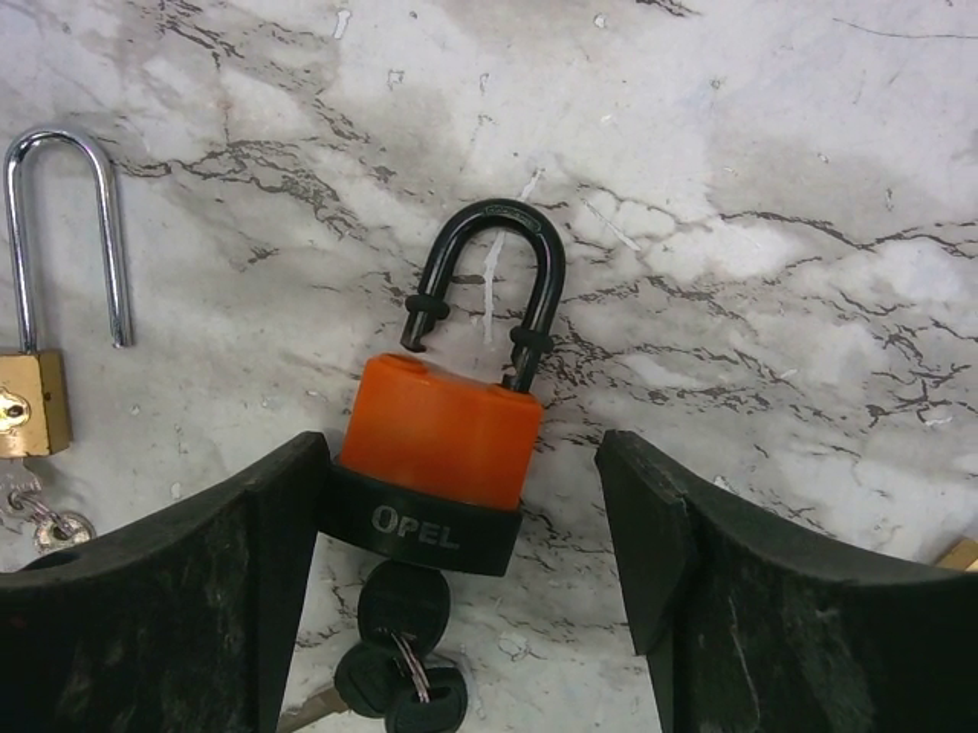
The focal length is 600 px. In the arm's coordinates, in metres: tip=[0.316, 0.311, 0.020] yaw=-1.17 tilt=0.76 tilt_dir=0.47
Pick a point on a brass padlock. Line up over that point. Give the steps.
Brass padlock: pixel (35, 426)
Spot straight below the gripper: (464, 442)
Offset right in the image ~ -0.105 m
Offset up in the image ~ 0.004 m
Image right, in the arm's axes = (cos(yaw), sin(yaw)) = (cos(-1.17), sin(-1.17)) = (0.390, -0.921)
Image up, in the arm's axes = (-sin(yaw), cos(yaw)) = (0.921, 0.390)
Move = offset right * image right + offset up * image up = -0.105 * (0.390, -0.921) + 0.004 * (0.921, 0.390) = (-0.037, 0.098) m
New position = tip + move = (0.316, 0.311) + (-0.037, 0.098) = (0.279, 0.409) m
Length of the move = sqrt((-0.037)**2 + 0.098**2) = 0.105 m
Lined up before the move (within 0.02 m)? 0.105 >= 0.02, so no
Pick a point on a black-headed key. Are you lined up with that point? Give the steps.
Black-headed key: pixel (443, 698)
Spot straight below the gripper: (464, 442)
Offset right in the image ~ -0.006 m
Offset up in the image ~ -0.069 m
Image right, in the arm's axes = (cos(yaw), sin(yaw)) = (cos(-1.17), sin(-1.17)) = (0.390, -0.921)
Image up, in the arm's axes = (-sin(yaw), cos(yaw)) = (0.921, 0.390)
Move = offset right * image right + offset up * image up = -0.006 * (0.390, -0.921) + (-0.069) * (0.921, 0.390) = (-0.066, -0.021) m
New position = tip + move = (0.316, 0.311) + (-0.066, -0.021) = (0.250, 0.290) m
Length of the move = sqrt((-0.066)**2 + (-0.021)**2) = 0.069 m
Lined up (within 0.02 m)? 0.069 >= 0.02, so no
